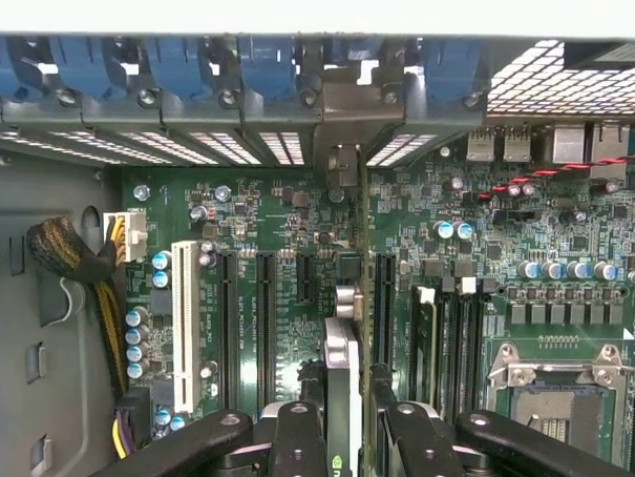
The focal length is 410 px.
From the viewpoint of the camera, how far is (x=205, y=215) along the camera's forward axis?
212 mm

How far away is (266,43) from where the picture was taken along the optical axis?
3.44 inches

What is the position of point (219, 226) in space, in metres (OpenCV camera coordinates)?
(-0.050, -0.006, 0.214)

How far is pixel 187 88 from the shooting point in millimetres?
96

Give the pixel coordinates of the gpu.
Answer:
(343,382)

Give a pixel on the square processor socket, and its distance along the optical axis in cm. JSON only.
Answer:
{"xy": [559, 389], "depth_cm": 21.7}

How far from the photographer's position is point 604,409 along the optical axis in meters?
0.220

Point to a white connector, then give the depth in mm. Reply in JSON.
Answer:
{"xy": [185, 308], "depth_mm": 204}

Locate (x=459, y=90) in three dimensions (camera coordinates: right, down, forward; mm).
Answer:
(33, -34, 96)

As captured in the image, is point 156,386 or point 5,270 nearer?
point 5,270

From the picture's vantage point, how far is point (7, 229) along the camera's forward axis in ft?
0.473

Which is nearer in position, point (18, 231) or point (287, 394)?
point (18, 231)

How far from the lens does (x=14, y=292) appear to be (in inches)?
5.80

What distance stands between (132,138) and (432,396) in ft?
0.613

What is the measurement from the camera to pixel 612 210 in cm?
21.5

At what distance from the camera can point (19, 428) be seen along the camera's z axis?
150 mm

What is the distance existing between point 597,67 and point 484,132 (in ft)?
0.361

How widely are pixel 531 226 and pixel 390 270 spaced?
0.079 metres

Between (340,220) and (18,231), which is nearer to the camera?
(18,231)

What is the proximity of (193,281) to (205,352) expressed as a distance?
0.040 metres
